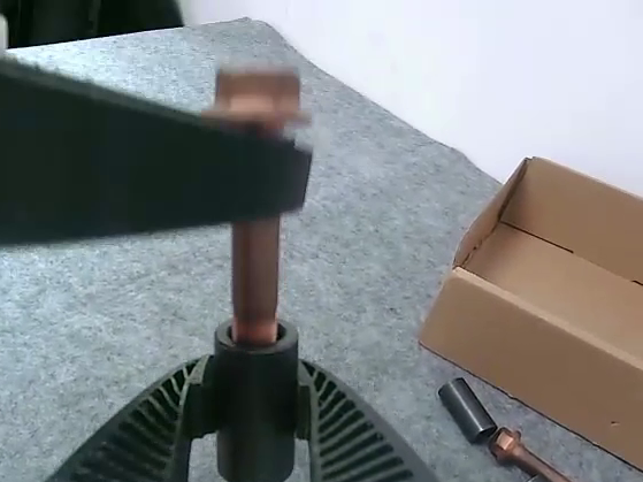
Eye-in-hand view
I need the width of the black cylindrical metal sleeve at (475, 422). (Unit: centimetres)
I'd estimate 1.8 centimeters.
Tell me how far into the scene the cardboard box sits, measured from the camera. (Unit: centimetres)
Depth: 28.5 centimeters.
